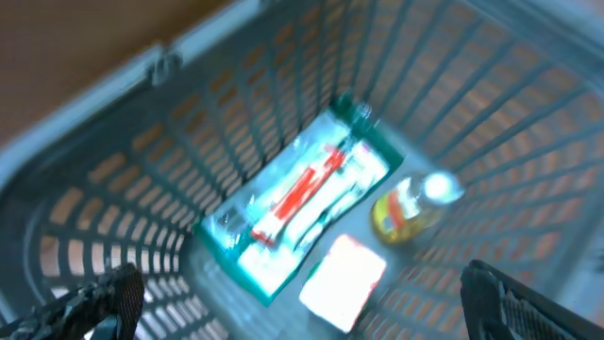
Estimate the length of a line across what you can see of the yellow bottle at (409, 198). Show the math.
Physical size: about 5.5 cm
Endpoints: (397, 184), (432, 225)
Apparent size = sqrt((432 - 397)^2 + (225 - 184)^2) = 54 px
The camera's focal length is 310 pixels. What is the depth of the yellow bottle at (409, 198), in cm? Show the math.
Distance from the camera = focal length * physical size / apparent size = 310 * 5.5 / 54 = 31.6 cm
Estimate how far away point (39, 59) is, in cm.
25.9
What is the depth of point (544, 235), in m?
0.224
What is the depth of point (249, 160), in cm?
39.1
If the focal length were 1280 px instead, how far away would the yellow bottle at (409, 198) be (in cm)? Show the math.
Distance from the camera = focal length * physical size / apparent size = 1280 * 5.5 / 54 = 130.4 cm
